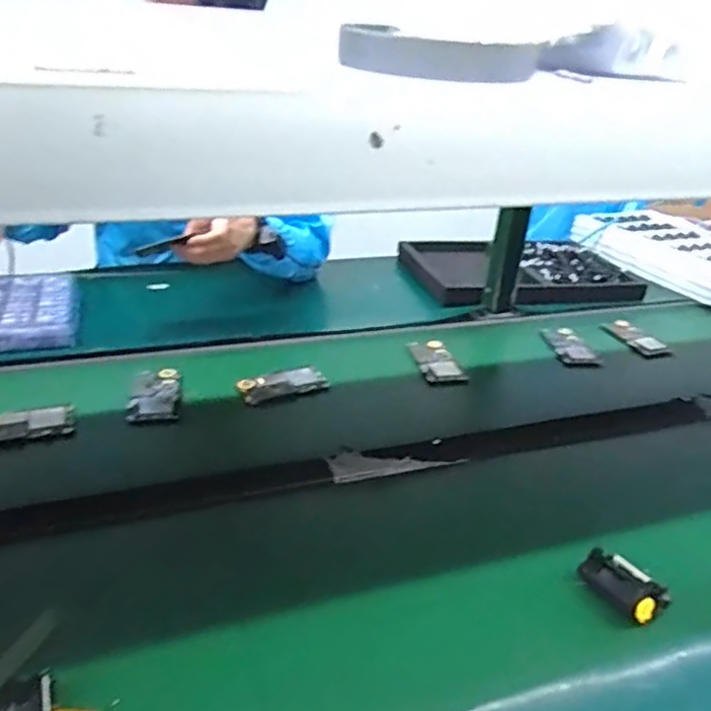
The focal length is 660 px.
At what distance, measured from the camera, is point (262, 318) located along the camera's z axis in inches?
49.65

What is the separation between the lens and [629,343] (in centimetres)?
114.4

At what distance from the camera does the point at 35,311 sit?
40.37 inches

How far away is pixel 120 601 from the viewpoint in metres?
0.672

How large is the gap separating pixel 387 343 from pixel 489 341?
0.187 meters

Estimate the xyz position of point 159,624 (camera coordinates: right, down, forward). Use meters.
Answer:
(-0.202, 0.277, 0.678)

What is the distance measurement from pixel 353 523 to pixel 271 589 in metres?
0.116

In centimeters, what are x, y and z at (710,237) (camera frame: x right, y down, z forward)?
(80.8, -26.8, 150.0)

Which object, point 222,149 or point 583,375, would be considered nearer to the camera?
point 222,149

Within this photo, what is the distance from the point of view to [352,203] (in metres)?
0.282

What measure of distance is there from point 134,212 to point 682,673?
56.1 cm

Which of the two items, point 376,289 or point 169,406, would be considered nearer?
point 169,406

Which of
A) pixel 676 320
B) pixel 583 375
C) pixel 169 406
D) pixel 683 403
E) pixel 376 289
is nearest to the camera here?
pixel 169 406

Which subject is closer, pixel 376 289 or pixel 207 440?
pixel 207 440

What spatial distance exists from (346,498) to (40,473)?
37.7cm

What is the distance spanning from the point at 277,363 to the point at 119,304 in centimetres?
35.5

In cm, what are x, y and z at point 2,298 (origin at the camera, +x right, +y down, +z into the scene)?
(-55.3, -9.0, 103.2)

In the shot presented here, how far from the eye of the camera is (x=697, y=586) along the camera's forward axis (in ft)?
2.116

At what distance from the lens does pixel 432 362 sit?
1014mm

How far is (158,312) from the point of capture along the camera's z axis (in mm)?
1217

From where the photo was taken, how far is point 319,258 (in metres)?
1.248

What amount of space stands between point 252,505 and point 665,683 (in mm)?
427

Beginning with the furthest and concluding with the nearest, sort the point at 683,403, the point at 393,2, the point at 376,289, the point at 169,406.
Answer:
1. the point at 393,2
2. the point at 376,289
3. the point at 683,403
4. the point at 169,406
